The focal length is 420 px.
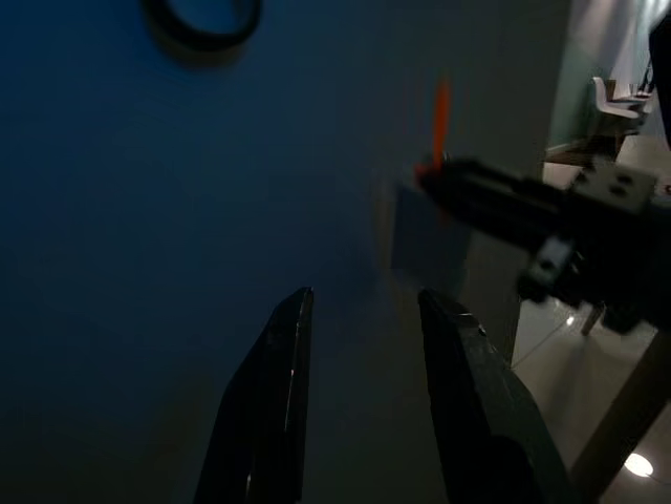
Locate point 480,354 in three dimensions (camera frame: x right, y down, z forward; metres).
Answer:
(0.027, 0.018, 0.078)

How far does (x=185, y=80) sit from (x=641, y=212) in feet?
0.636

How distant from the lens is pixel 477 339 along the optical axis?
8.1 cm

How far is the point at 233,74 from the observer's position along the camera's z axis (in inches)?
7.27

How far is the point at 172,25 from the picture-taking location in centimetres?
15.9

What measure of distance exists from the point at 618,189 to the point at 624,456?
626 millimetres

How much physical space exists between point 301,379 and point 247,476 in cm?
2.1

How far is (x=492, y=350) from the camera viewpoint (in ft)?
0.259

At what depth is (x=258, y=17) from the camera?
0.181 m

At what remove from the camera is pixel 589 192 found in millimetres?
179

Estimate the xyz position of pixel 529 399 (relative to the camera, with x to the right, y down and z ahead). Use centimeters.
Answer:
(3.3, 2.4, 7.0)

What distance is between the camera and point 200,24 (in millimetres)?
170

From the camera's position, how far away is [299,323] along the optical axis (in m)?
0.088

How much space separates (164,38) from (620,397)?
2.419ft

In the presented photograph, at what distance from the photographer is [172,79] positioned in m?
0.168

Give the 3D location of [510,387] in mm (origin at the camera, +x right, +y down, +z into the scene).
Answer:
(30, 23, 72)
